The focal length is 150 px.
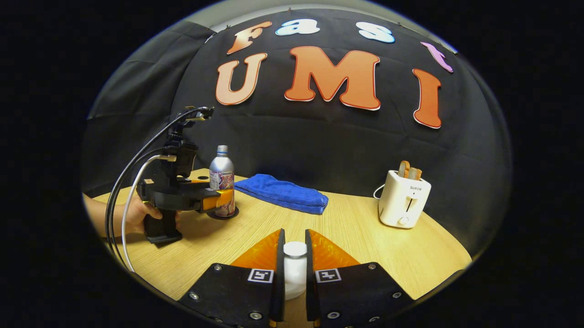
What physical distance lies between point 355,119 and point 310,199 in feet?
1.180

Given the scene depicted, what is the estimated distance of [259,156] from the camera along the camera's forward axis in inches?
24.65

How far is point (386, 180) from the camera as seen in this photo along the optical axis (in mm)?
476

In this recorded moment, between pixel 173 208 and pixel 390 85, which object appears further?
pixel 390 85

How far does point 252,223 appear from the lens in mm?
351

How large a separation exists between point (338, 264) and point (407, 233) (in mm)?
383

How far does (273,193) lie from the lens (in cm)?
49.5

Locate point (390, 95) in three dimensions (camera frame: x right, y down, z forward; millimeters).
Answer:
(362, -302, 385)

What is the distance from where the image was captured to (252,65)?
20.05 inches

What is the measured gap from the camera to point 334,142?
522 mm

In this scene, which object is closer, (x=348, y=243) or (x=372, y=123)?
(x=348, y=243)

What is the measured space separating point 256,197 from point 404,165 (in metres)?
0.536

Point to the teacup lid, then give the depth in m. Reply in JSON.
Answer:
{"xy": [295, 249], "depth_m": 0.106}

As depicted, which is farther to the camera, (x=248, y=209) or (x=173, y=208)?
(x=248, y=209)

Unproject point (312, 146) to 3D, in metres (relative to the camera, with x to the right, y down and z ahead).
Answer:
(0.076, -0.095, 0.552)

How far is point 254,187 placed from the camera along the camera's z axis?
20.57 inches

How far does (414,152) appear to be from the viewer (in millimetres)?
417

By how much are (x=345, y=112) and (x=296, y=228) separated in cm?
46.4
